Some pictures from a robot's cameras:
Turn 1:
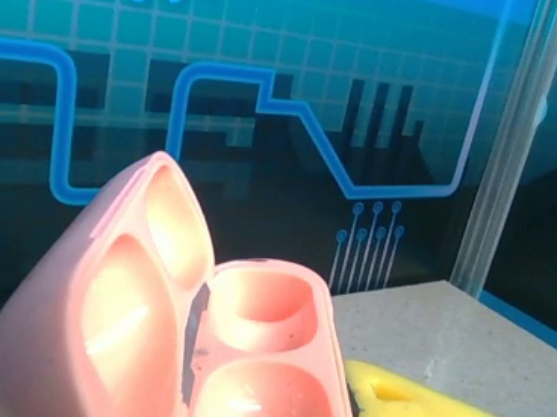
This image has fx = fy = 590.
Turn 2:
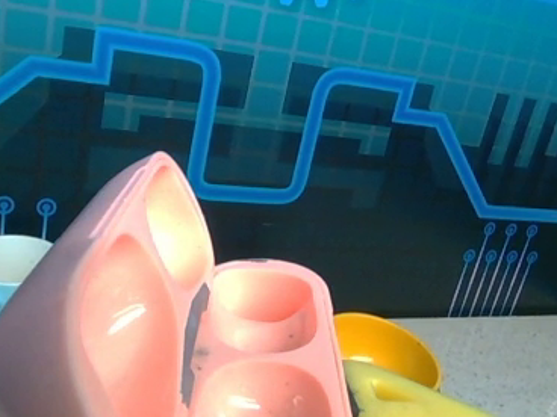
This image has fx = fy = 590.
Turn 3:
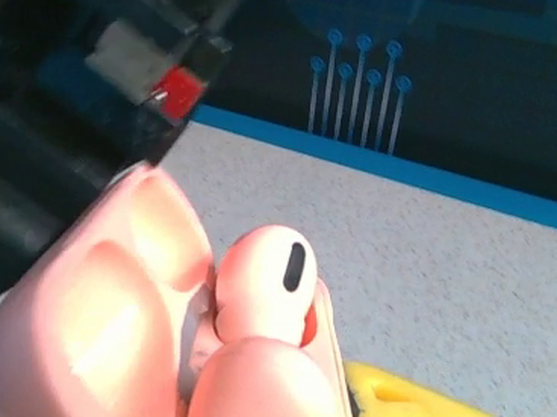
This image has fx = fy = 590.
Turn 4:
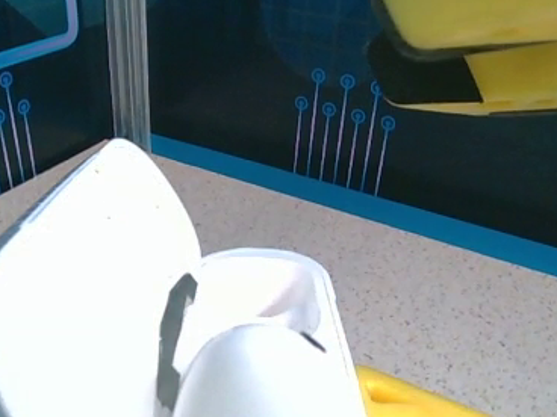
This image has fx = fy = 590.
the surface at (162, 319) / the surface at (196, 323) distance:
9 mm
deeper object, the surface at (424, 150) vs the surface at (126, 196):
The surface at (424, 150)
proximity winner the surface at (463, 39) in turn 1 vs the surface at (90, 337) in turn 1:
The surface at (90, 337) in turn 1
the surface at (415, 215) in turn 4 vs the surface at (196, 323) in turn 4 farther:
The surface at (415, 215) in turn 4
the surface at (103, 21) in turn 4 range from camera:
750 mm
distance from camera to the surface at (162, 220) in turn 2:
92 mm
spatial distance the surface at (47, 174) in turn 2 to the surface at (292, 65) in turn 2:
255 mm
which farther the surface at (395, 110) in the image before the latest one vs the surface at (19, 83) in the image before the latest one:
The surface at (395, 110) in the image before the latest one
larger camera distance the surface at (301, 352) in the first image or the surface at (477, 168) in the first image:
The surface at (477, 168) in the first image
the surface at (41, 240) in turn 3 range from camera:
81 mm
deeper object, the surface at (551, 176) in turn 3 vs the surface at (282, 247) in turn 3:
The surface at (551, 176) in turn 3
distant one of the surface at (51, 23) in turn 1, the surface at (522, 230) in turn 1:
The surface at (522, 230) in turn 1
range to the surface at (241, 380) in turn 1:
73 mm
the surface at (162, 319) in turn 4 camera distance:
72 mm
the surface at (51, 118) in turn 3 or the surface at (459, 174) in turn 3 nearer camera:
The surface at (51, 118) in turn 3
